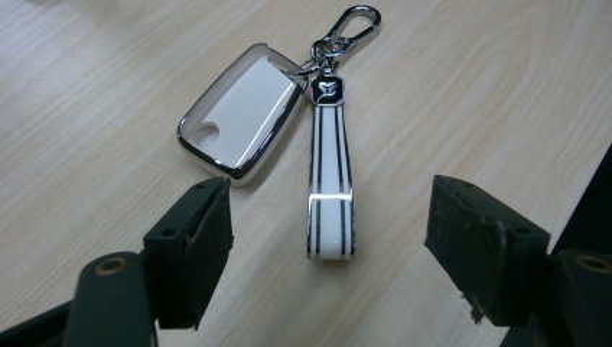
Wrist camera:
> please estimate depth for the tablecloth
Tablecloth not visible
